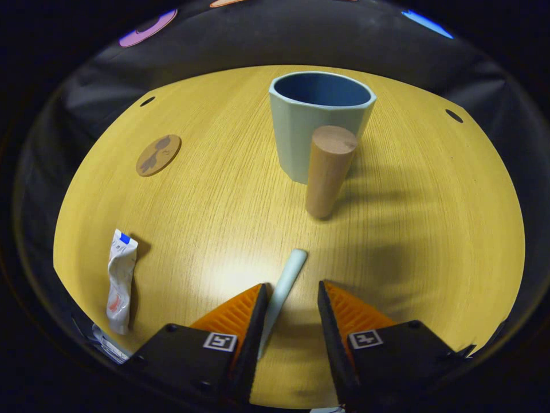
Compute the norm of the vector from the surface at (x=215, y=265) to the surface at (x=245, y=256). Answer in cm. 3.2 cm or so.
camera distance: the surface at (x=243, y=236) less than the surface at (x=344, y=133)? No
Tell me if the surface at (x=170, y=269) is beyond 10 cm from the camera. Yes
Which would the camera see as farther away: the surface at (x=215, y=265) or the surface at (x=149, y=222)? The surface at (x=149, y=222) lies farther out.
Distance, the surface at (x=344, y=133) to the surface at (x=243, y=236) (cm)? approx 13.0 cm
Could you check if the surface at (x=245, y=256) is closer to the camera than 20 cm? Yes
